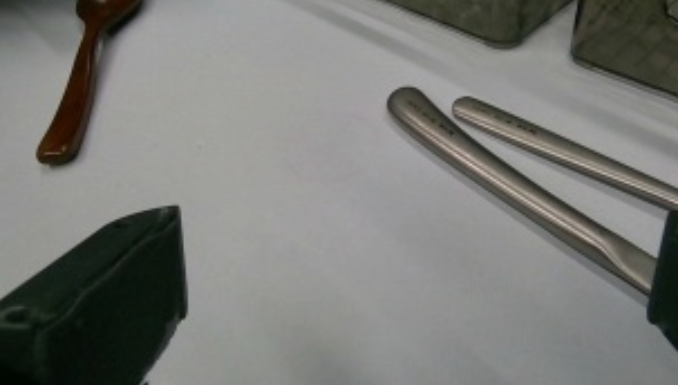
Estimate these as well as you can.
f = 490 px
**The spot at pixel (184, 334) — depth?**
about 158 mm

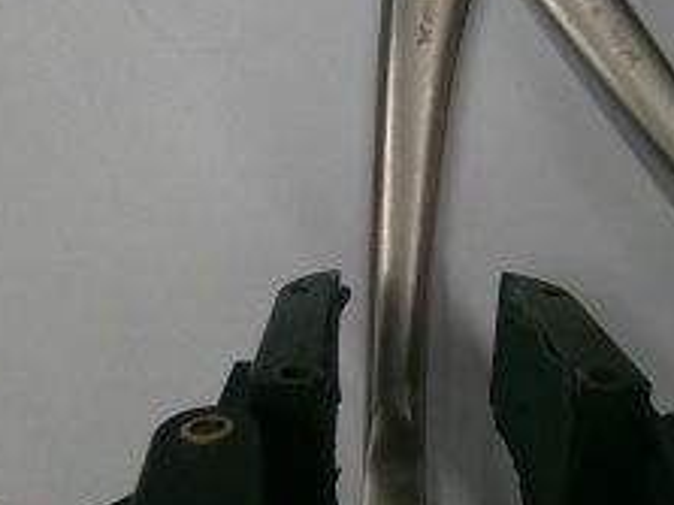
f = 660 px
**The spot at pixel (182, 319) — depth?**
about 124 mm

